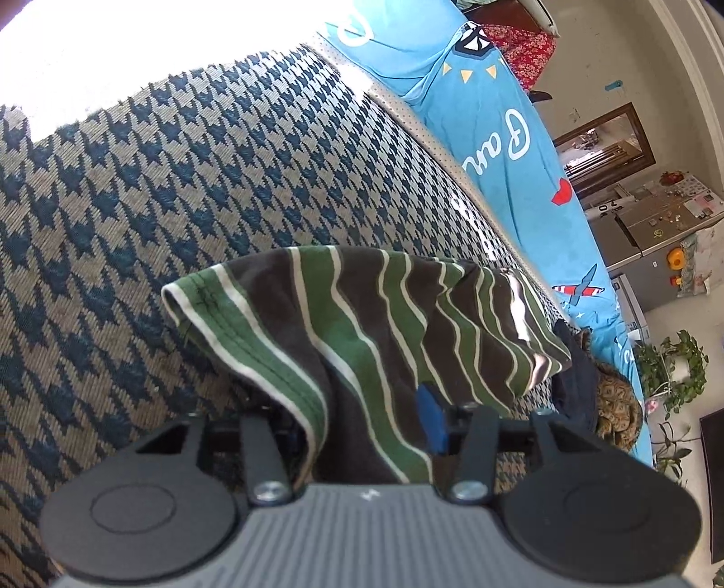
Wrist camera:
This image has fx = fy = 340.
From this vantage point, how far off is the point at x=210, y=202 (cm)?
The point at x=210, y=202 sits about 16.2 centimetres away.
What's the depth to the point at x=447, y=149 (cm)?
Approximately 45.1 centimetres.
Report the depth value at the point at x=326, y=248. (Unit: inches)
7.6 inches or so.
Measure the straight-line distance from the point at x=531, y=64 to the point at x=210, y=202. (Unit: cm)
About 133.3 centimetres apart.
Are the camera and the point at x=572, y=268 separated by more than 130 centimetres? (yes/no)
no
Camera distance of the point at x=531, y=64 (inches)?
Its depth is about 35.4 inches.
